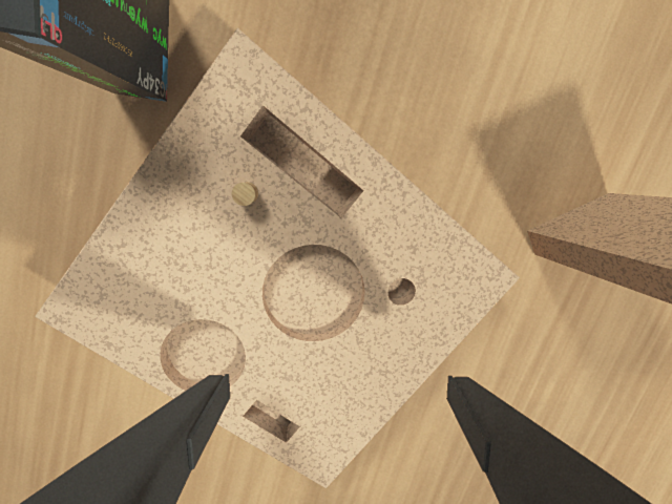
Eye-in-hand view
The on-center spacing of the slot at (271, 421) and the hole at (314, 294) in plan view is 0.064 metres.
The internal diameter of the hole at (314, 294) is 0.043 metres.
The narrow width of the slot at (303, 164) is 0.014 metres.
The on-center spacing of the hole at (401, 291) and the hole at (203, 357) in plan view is 0.090 metres.
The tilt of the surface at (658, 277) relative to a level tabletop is 90°.
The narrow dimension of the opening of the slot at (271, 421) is 0.011 metres.
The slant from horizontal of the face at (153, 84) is 90°.
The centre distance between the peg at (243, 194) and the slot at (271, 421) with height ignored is 0.103 metres.
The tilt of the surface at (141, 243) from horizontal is 0°.
